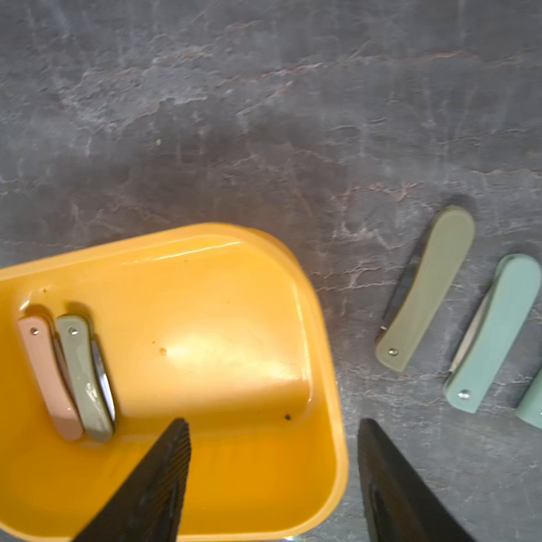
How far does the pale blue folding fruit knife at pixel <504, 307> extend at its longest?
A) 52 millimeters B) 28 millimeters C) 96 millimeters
C)
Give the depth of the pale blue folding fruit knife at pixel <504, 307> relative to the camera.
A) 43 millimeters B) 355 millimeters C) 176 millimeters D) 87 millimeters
C)
